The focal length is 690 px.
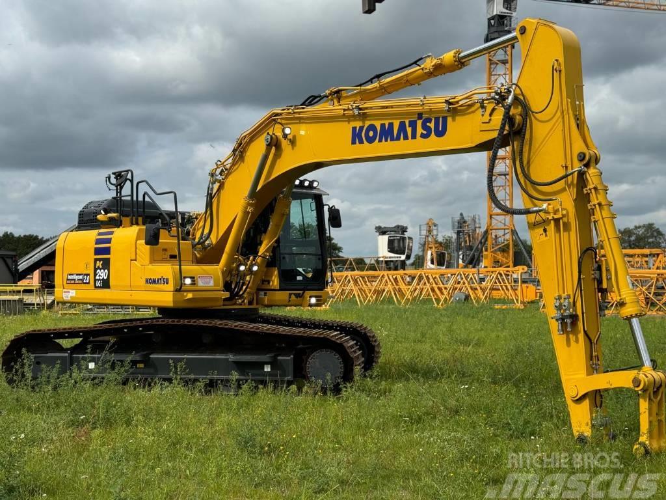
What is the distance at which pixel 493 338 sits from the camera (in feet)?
53.6

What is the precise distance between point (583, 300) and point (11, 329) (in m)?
17.1

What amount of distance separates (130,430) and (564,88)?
6.16 metres

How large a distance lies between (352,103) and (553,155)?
10.1 feet

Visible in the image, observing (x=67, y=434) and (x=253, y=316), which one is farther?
(x=253, y=316)

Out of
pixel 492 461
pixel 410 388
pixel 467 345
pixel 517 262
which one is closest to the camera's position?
pixel 492 461

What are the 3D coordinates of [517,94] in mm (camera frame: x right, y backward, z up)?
(2092, -7859, 1760)

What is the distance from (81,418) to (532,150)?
6194mm

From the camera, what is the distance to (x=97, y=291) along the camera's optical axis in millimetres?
10961

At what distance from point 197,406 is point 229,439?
164cm

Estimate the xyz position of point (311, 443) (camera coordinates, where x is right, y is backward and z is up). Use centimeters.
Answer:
(-22, -727, -203)

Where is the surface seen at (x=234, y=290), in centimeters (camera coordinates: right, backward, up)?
(-158, -1114, -65)

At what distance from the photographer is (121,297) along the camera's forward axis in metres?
10.6

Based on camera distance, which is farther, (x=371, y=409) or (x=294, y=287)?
(x=294, y=287)

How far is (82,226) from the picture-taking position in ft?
39.5

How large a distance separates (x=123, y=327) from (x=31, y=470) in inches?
178

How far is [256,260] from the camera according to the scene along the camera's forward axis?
11.1 metres

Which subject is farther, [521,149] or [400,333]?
[400,333]

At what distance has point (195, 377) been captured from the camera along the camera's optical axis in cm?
1053

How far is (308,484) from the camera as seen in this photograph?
608 centimetres

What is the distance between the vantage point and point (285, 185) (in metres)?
10.6

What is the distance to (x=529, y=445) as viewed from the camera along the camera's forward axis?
7.05m

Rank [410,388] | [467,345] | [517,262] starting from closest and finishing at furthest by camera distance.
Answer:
[410,388], [467,345], [517,262]
